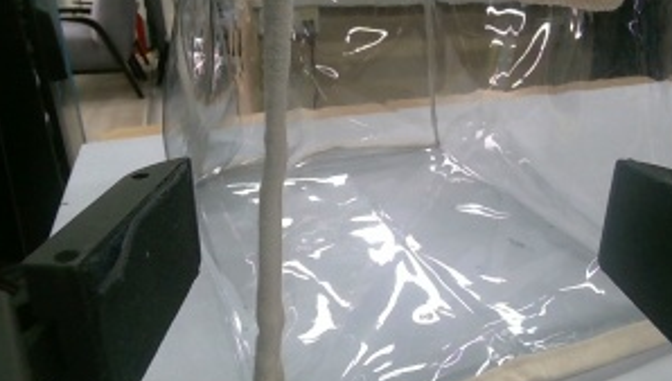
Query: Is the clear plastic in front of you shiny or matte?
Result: Shiny
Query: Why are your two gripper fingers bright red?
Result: They aren't red; the gripper fingers are black.
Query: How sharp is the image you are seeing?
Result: Slightly blurry and grainy
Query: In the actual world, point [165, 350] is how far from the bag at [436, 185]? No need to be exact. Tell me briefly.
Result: Estimated: 0.21 m.
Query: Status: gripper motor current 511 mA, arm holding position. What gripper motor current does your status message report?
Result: The reported gripper motor current is 511 mA.
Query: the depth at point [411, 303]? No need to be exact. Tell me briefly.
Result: The depth is 0.24 m.
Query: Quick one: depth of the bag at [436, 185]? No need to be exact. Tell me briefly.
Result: I'd estimate 0.35 m.
